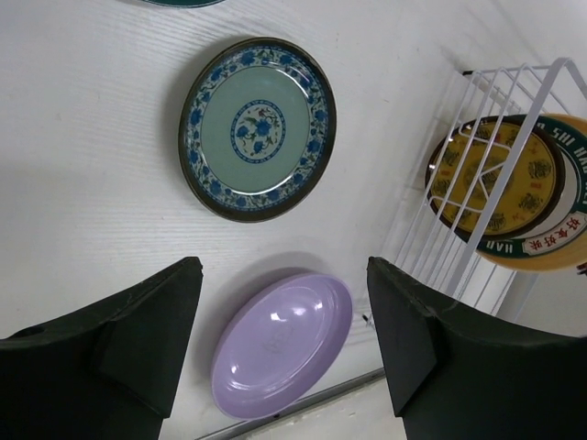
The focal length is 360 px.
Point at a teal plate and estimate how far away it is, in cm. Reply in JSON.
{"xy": [258, 127], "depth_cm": 30.1}
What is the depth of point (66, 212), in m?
0.243
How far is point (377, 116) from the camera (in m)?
0.387
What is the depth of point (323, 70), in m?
0.322
